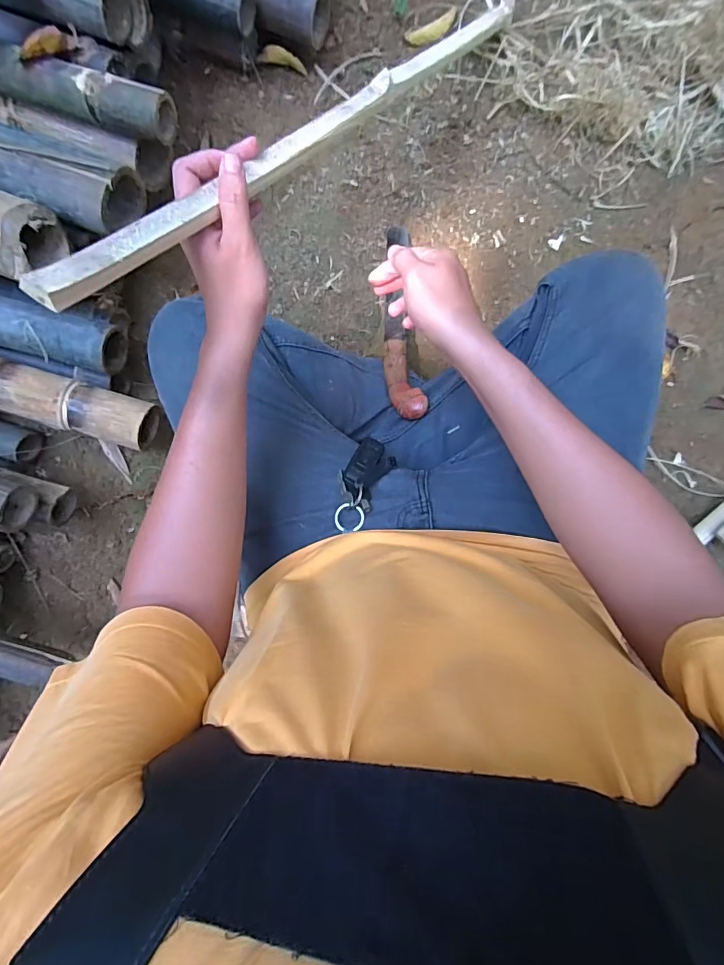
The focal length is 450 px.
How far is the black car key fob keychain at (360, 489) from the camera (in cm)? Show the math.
Opposite edges: (382, 444), (337, 531)
Actual size: about 11.0 cm
Size in pixels = sqrt((382 - 337)^2 + (531 - 444)^2) = 98 px
Depth = focal length * actual size / size in pixels = 450 * 11.0 / 98 = 50.5 cm
